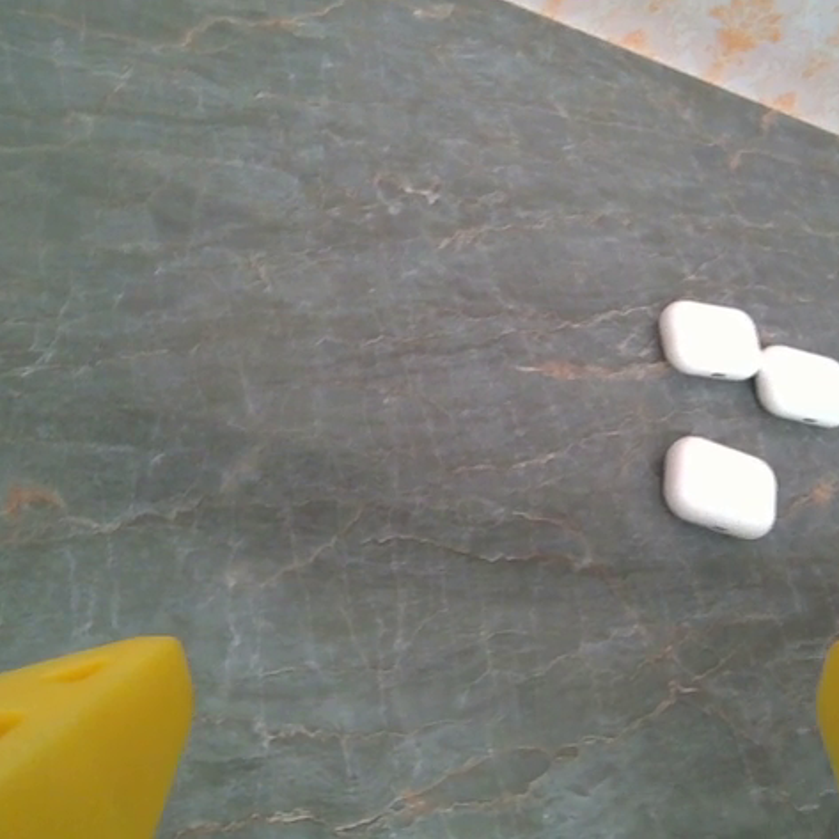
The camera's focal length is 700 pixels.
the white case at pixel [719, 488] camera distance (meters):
0.341
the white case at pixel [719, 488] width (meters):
0.058
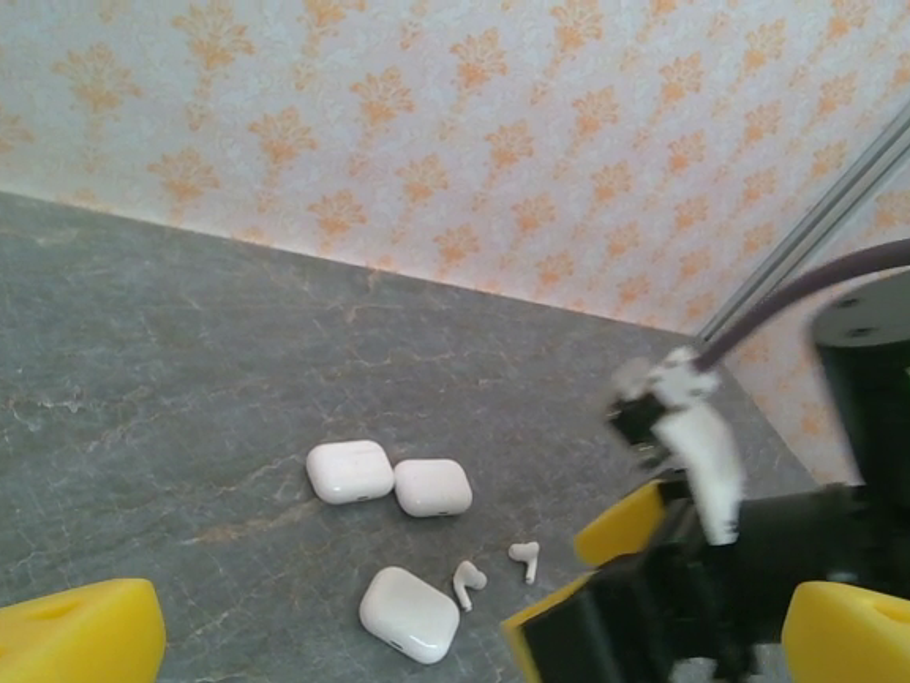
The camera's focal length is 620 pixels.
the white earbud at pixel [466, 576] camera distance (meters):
0.419
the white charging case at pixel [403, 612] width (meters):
0.058
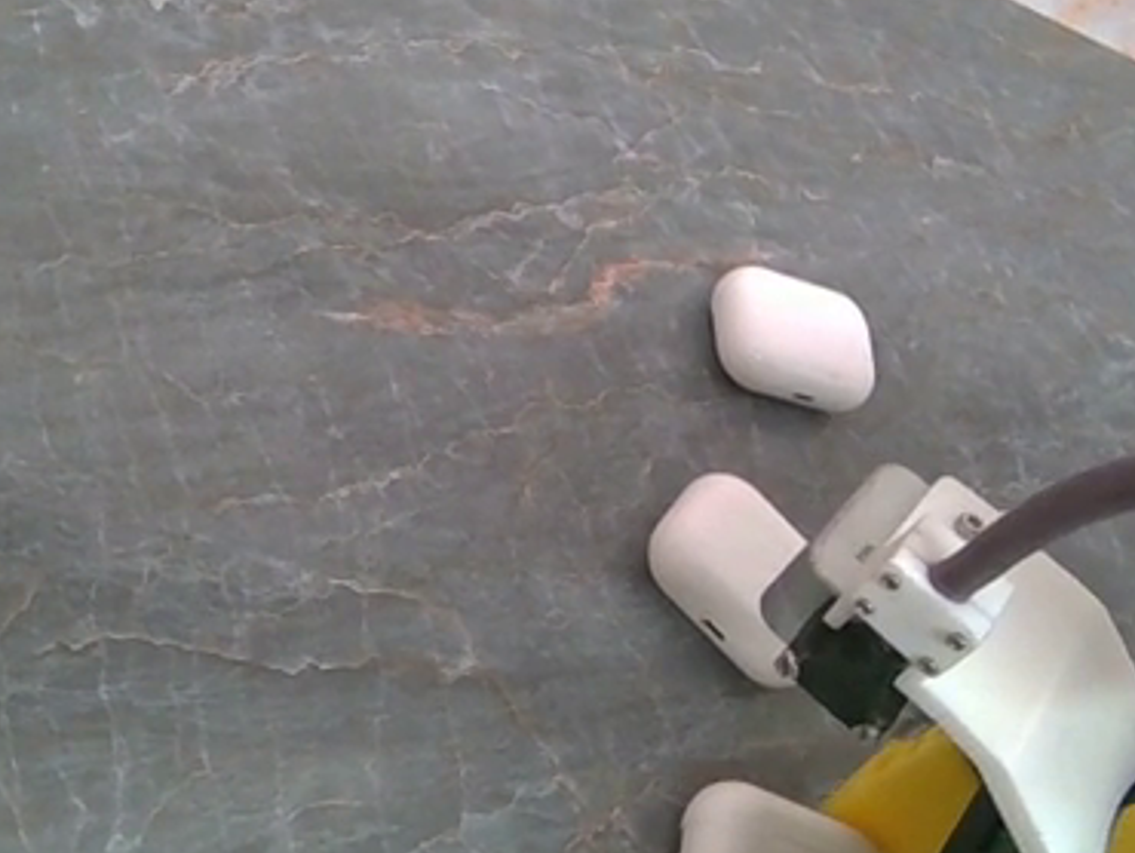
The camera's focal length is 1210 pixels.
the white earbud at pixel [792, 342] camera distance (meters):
0.390
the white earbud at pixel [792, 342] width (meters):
0.042
